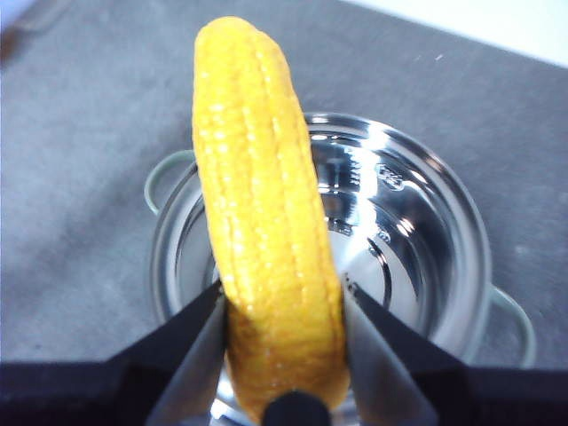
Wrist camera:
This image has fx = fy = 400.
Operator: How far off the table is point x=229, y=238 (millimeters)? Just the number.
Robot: 290
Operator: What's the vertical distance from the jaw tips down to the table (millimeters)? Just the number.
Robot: 260
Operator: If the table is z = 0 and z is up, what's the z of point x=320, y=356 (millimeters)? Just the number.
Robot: 274
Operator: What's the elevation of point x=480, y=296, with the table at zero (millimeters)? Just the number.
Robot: 128
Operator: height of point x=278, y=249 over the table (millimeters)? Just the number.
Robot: 288
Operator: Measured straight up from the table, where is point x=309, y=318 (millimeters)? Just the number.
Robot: 279
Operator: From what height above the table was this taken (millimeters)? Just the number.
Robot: 390
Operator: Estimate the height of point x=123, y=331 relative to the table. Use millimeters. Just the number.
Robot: 0
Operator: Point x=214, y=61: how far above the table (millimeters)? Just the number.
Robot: 308
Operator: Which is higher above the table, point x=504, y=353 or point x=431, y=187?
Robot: point x=431, y=187
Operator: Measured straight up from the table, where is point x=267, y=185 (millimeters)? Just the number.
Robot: 295
